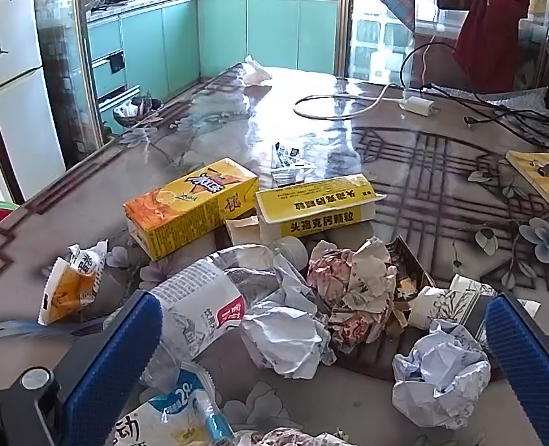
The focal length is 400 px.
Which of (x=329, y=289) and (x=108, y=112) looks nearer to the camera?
(x=329, y=289)

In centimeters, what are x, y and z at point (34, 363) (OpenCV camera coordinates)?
(-19.6, 11.6, 26.6)

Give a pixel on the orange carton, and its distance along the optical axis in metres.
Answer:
(191, 206), 0.366 metres

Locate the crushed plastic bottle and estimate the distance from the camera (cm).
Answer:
(206, 306), 25.4 cm

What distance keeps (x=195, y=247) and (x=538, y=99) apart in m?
0.853

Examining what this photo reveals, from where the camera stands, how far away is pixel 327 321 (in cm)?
26.5

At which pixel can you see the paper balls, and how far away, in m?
[443,374], 0.209 m

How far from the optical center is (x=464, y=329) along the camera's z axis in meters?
0.234

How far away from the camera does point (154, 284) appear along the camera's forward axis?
1.121 feet

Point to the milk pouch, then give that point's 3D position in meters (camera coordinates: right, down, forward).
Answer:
(164, 443), at (-0.071, 0.137, 0.214)

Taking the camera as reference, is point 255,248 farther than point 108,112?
No

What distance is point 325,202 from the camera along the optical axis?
13.92 inches

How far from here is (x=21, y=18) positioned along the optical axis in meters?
1.379

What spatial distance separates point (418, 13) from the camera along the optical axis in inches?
40.87

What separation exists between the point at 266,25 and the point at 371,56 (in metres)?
1.700

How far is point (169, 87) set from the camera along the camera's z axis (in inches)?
106.61

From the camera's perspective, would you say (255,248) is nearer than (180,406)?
No

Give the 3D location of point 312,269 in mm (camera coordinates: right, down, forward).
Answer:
(26, 33, 280)

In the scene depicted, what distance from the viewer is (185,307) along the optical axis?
0.249 meters

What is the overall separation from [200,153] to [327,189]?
0.229m

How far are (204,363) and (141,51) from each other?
8.162 ft
